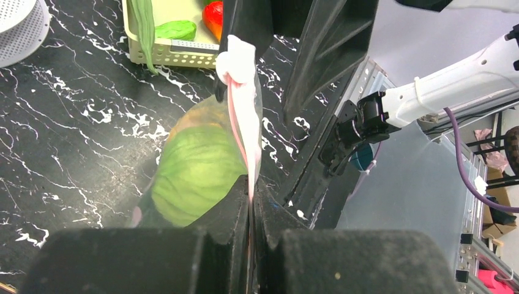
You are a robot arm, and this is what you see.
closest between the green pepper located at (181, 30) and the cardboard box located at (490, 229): the green pepper
